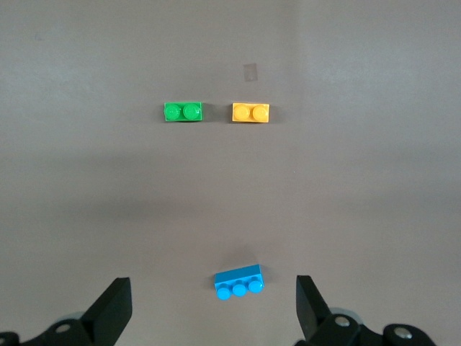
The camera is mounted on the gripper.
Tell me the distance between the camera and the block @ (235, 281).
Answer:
54.6 cm
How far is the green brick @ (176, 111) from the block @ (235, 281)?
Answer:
33.9 cm
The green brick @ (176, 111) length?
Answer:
6.3 cm
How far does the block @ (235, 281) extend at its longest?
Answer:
9.3 cm
